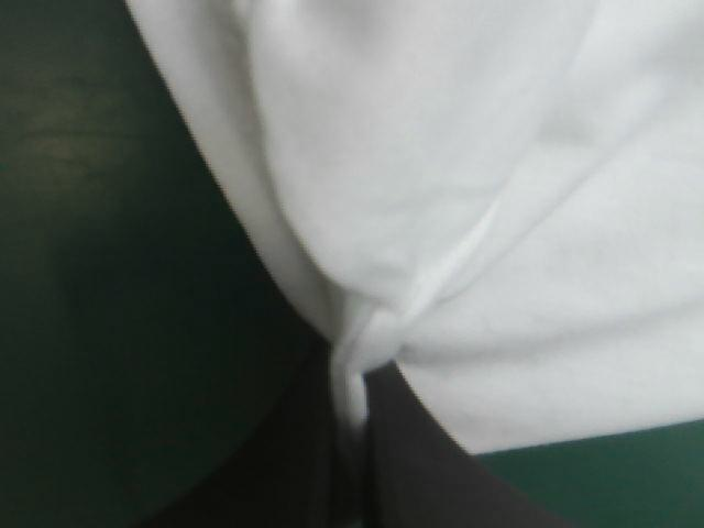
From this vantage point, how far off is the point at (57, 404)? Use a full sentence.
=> From the look of it, the point at (57, 404) is 11.9 centimetres from the camera.
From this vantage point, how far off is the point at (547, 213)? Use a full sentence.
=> From the look of it, the point at (547, 213) is 11.8 centimetres from the camera.
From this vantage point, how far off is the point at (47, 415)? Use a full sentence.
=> From the look of it, the point at (47, 415) is 12.0 centimetres from the camera.
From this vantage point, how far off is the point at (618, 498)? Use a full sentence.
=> From the look of it, the point at (618, 498) is 14.8 centimetres from the camera.
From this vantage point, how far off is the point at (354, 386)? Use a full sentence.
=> From the look of it, the point at (354, 386) is 10.1 centimetres from the camera.
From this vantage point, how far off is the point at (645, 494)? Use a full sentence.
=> From the look of it, the point at (645, 494) is 14.8 centimetres from the camera.
